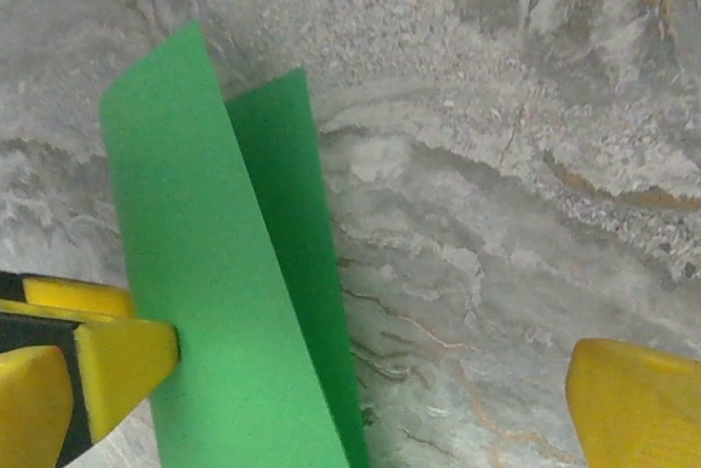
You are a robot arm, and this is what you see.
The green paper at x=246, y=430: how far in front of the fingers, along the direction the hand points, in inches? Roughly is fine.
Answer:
2
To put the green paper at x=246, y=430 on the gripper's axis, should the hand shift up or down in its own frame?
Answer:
down
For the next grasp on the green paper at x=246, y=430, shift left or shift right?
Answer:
left
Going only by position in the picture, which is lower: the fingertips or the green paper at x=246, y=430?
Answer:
the green paper at x=246, y=430
